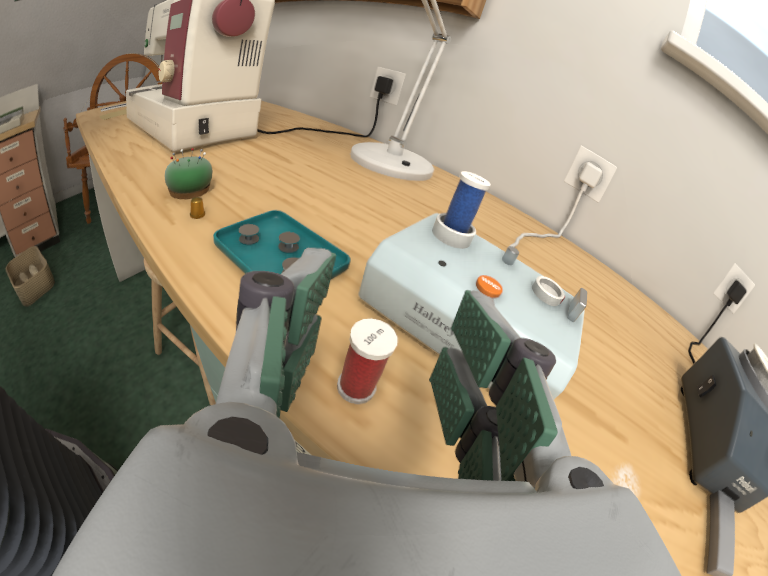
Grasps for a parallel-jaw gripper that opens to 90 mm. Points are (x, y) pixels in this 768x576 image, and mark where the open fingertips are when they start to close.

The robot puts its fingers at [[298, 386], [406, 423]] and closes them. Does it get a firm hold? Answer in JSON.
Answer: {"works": false, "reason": "slips"}

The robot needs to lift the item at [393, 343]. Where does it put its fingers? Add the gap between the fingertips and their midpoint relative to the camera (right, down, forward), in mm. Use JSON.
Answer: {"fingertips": [[326, 353], [400, 380]], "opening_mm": 49, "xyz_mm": [-13, 49, 192]}

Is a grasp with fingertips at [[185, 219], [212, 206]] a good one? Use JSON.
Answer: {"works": true}

